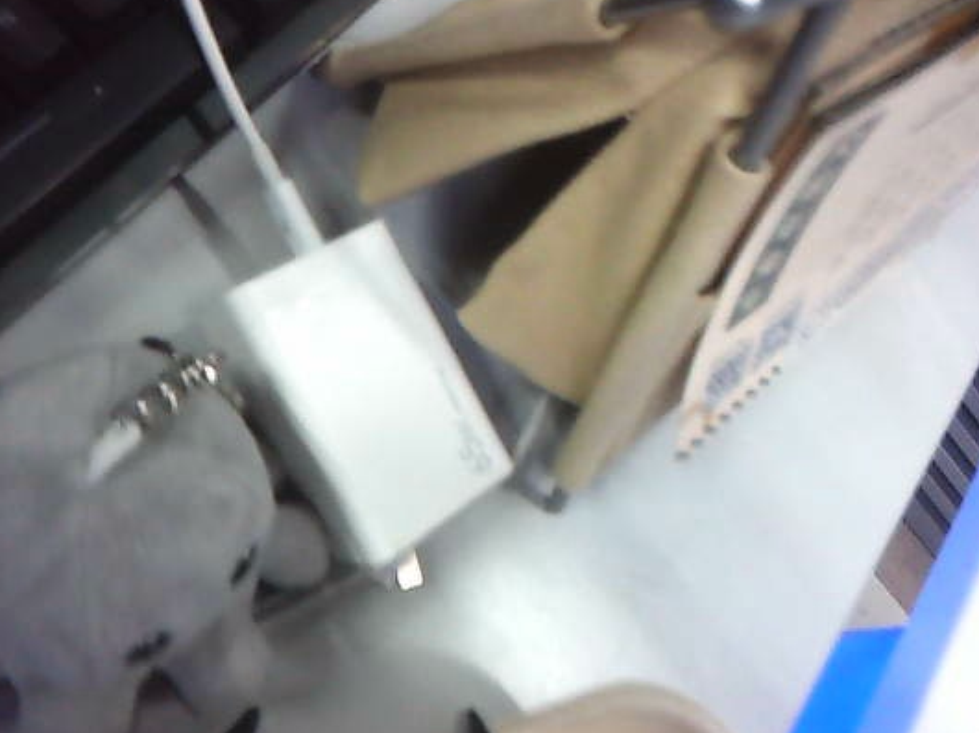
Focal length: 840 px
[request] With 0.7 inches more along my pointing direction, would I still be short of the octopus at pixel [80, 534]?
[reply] Yes
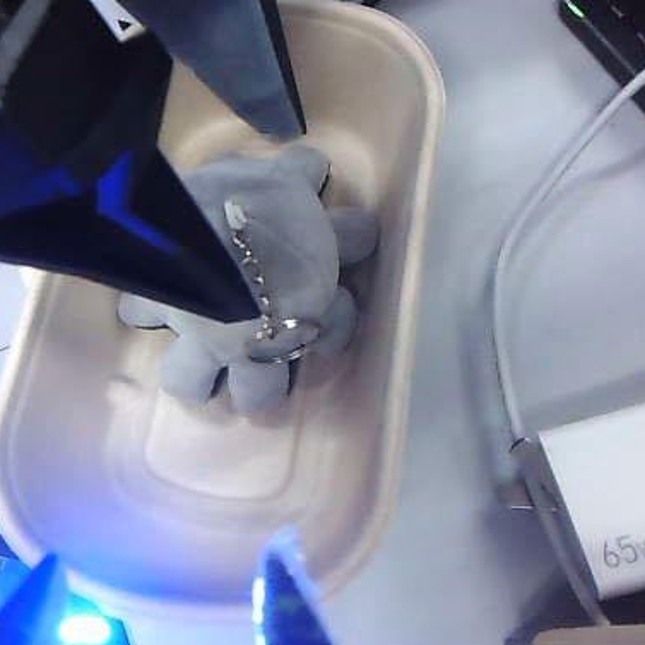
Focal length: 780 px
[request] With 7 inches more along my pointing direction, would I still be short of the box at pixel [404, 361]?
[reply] No
